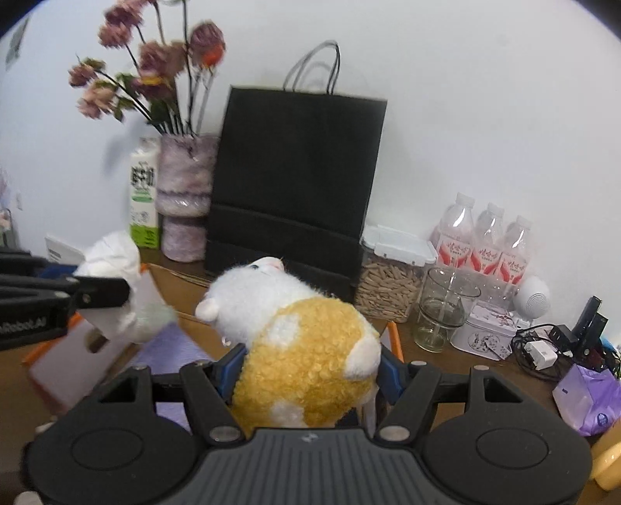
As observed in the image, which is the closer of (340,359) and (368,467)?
(368,467)

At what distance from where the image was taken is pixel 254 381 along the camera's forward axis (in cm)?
10.9

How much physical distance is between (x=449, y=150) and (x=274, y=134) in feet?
0.966

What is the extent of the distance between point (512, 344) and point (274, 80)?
638 millimetres

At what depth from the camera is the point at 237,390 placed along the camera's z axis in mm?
109

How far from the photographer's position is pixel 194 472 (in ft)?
0.138

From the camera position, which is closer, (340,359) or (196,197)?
(340,359)

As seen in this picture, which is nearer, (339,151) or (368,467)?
(368,467)

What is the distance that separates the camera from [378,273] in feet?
1.414

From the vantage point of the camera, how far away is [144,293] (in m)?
0.336

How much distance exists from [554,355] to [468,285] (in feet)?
0.785

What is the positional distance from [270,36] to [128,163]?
0.471 metres

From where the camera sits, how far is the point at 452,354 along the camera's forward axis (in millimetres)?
402

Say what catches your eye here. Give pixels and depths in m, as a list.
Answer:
- white-and-yellow fuzzy plush animal (299, 338): 0.116 m

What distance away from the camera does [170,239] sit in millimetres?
507

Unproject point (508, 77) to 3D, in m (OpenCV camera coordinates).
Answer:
(0.350, -0.361, 0.326)

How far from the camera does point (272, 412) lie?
10.4 cm

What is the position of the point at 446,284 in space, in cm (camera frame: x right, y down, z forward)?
(20.6, 0.6, 41.0)
